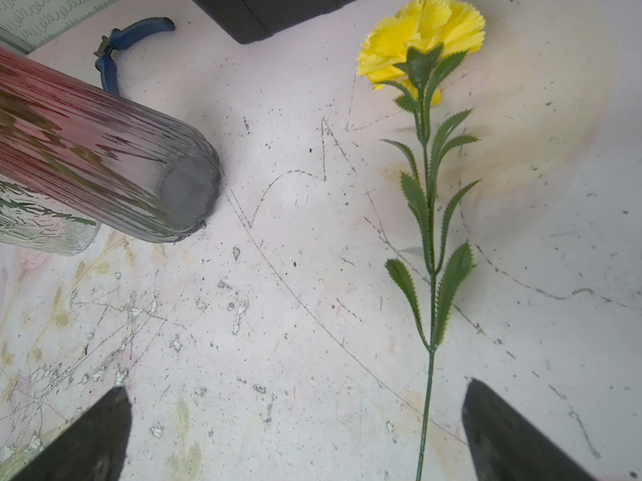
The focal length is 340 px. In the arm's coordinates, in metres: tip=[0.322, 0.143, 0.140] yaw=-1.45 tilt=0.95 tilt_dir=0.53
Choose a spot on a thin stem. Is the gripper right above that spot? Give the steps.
Thin stem: at (431, 349)
Where the gripper would land: (401, 379)
Gap right in the picture ≈ 0.022 m
Gap up in the picture ≈ 0.014 m
Picture right, in the arm's axes = (cos(yaw), sin(yaw)) = (cos(-1.45), sin(-1.45)) = (0.121, -0.993)
Picture up, in the arm's axes = (-sin(yaw), cos(yaw)) = (0.993, 0.121)
Move = gap right * picture right + gap up * picture up = 0.022 * (0.121, -0.993) + 0.014 * (0.993, 0.121) = (0.017, -0.020) m
Goal = tip + move = (0.322, 0.143) + (0.017, -0.020) = (0.339, 0.123) m
Length of the move = sqrt(0.017^2 + (-0.020)^2) = 0.026 m
Lined up (within 0.02 m)? 0.026 >= 0.02, so no
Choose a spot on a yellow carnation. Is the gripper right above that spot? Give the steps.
Yellow carnation: at (435, 21)
Where the gripper would land: (401, 379)
Gap right in the picture ≈ 0.050 m
Gap up in the picture ≈ 0.171 m
Picture right, in the arm's axes = (cos(yaw), sin(yaw)) = (cos(-1.45), sin(-1.45)) = (0.121, -0.993)
Picture up, in the arm's axes = (-sin(yaw), cos(yaw)) = (0.993, 0.121)
Move = gap right * picture right + gap up * picture up = 0.050 * (0.121, -0.993) + 0.171 * (0.993, 0.121) = (0.176, -0.029) m
Goal = tip + move = (0.322, 0.143) + (0.176, -0.029) = (0.498, 0.114) m
Length of the move = sqrt(0.176^2 + (-0.029)^2) = 0.178 m
Lined up (within 0.02 m)? 0.178 >= 0.02, so no
